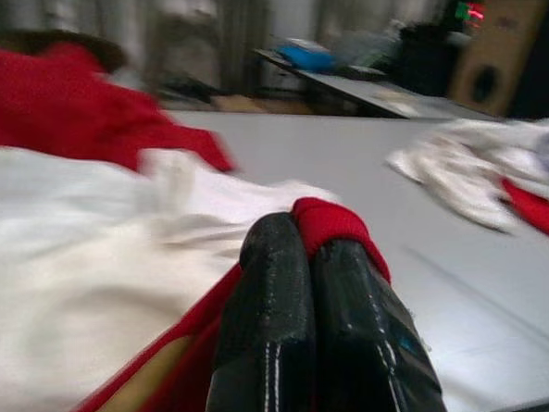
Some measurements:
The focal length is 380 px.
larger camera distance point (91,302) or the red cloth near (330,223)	Point (91,302).
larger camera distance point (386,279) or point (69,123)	Point (69,123).
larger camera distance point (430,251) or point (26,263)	Point (430,251).
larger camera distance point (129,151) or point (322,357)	Point (129,151).
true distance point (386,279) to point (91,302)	17 centimeters.
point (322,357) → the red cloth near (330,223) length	3 centimeters.
